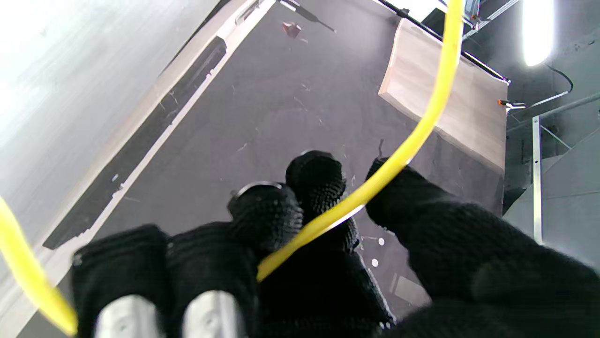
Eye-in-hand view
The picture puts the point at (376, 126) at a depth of 79.2 cm.
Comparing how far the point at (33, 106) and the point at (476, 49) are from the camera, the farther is the point at (476, 49).
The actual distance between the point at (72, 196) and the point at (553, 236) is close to 228.7 cm.
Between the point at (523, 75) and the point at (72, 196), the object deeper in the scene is the point at (523, 75).
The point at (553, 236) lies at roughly 154.1 cm from the camera.
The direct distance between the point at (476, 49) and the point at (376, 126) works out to 419.8 cm.
